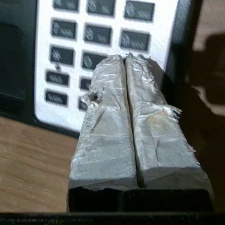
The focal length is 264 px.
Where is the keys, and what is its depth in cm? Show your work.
Pixel: (100, 5)
Opposite edges: (87, 4), (114, 7)
Size in pixels = √((114 − 87)² + (7 − 4)²) = 27 px
True size ≈ 1.4 cm
Depth = focal length × true size / size in pixels = 264 × 1.4 / 27 = 13.7 cm
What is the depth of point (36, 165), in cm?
20.1
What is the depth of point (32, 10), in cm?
14.8
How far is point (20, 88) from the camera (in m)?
0.173
